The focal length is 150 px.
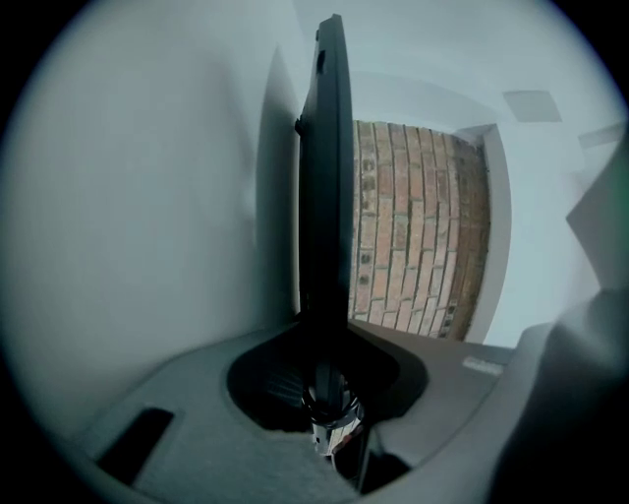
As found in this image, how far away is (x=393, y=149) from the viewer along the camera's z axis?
0.449 metres

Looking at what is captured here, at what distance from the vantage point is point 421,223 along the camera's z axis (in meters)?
0.478

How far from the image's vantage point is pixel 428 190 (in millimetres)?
456

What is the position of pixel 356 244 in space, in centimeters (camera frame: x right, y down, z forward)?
(13.7, -2.3, 51.4)

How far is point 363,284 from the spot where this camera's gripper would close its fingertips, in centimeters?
45.9

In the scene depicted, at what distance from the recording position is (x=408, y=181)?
0.461 meters

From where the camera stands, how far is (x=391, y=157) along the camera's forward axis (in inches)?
17.90

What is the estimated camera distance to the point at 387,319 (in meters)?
0.542

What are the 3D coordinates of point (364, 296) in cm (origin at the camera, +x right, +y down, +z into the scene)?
(17.8, 17.5, 53.9)

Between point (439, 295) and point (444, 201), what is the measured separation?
1.261ft

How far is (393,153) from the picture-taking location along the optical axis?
451 mm

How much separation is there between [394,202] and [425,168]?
0.635ft

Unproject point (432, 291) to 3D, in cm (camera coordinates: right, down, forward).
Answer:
(47.2, 16.7, 50.6)

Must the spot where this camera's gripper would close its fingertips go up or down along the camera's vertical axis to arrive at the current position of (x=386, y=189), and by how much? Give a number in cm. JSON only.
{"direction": "up", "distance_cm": 27.1}

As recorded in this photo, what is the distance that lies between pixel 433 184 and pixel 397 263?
337 mm

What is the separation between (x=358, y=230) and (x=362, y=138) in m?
0.348

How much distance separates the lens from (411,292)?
1.695 feet

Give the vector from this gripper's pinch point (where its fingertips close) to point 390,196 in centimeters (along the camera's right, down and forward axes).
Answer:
(25.1, -24.7, 36.7)

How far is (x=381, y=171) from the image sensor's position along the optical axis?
18.40 inches

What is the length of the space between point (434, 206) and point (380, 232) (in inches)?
9.65

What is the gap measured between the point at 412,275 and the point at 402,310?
6.01 inches
